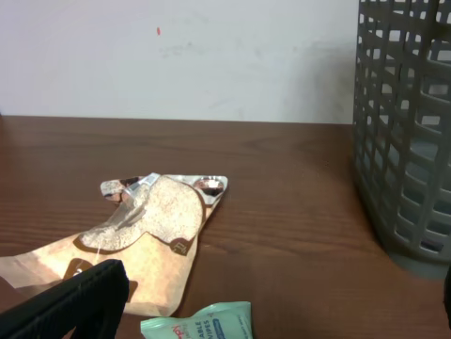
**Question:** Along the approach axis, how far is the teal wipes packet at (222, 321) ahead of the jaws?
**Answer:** Close to 3.3 inches.

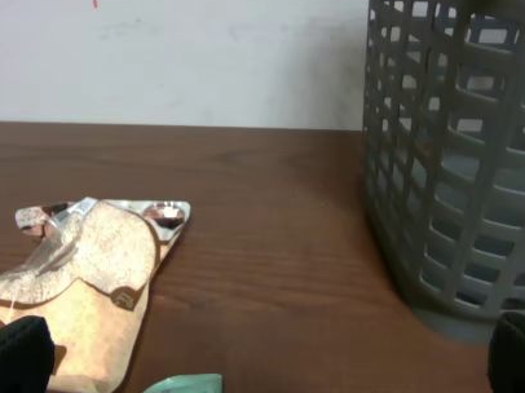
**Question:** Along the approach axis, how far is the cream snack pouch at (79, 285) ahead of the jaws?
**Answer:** Close to 7.0 inches.

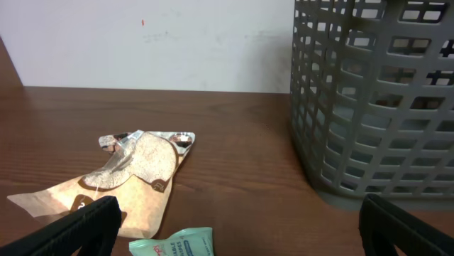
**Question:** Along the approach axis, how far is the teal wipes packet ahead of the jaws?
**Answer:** Close to 3.3 inches.

